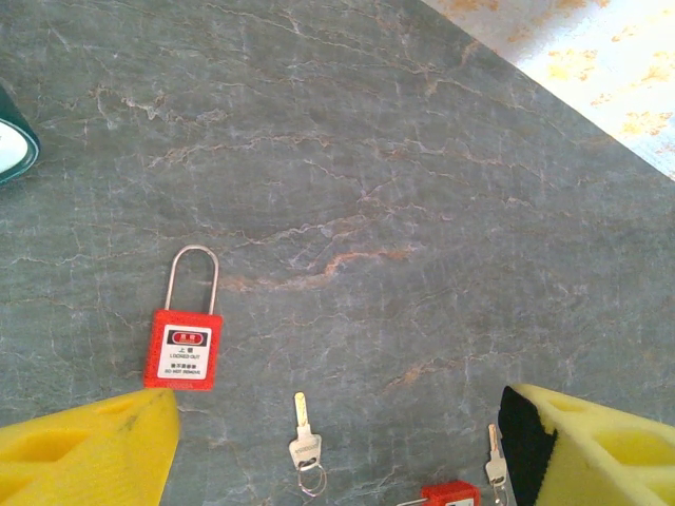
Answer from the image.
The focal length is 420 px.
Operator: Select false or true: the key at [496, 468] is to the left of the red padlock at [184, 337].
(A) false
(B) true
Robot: A
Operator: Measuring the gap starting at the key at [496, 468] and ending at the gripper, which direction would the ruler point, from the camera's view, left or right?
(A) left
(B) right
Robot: A
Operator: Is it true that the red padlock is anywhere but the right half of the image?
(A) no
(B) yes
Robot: B
